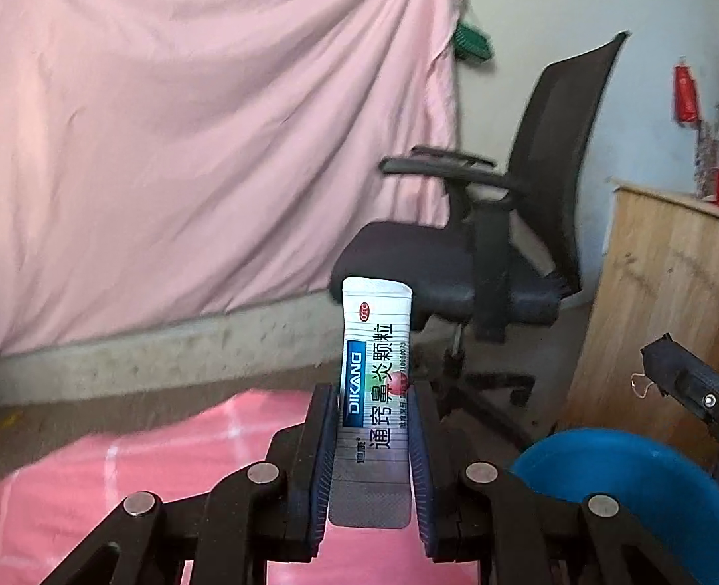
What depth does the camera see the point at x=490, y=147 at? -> That's 129.0 centimeters.
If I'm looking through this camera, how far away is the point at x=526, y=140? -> Approximately 83.5 centimeters.
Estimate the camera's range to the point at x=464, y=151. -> It's roughly 125.2 centimeters from the lens.
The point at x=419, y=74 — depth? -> Roughly 105.1 centimeters from the viewpoint.
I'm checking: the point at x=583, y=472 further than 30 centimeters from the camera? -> yes
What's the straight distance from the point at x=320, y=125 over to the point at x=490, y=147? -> ~62.2 centimeters
